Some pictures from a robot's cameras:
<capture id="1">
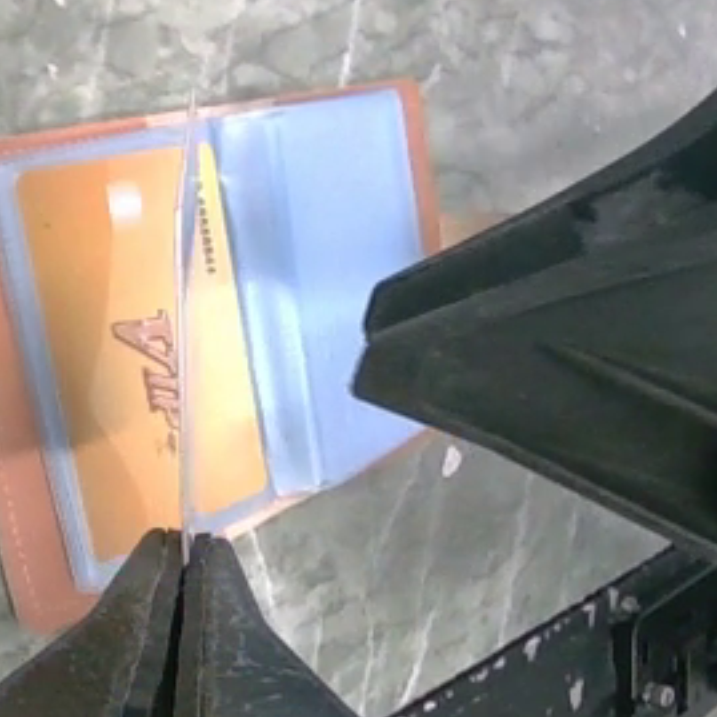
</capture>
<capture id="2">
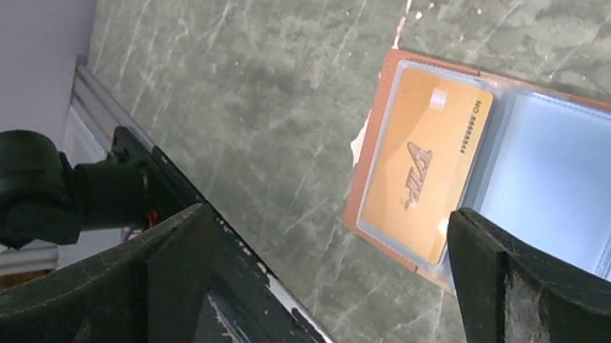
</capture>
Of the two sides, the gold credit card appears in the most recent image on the right.
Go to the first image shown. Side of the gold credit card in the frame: left.
